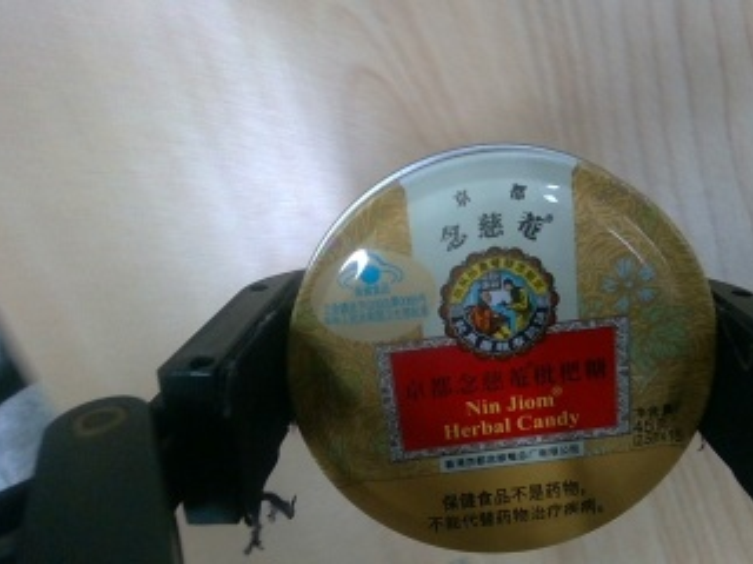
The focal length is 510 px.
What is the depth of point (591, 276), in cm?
7.8
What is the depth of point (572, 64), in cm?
13.4
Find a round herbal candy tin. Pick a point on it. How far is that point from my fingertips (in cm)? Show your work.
Where the fingertips would meet: pixel (479, 311), depth: about 11.2 cm
Round herbal candy tin: pixel (500, 372), depth: about 8.1 cm
Forward = object depth - fingertip depth = 8.1 - 11.2 = -3.1 cm
Right of the fingertips: about 0.1 cm
Down from the fingertips: about 0.8 cm
Total distance = sqrt(forward^2 + right^2 + down^2) = sqrt((-3.1)^2 + 0.1^2 + 0.8^2) = 3.2 cm
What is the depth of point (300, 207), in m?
0.143
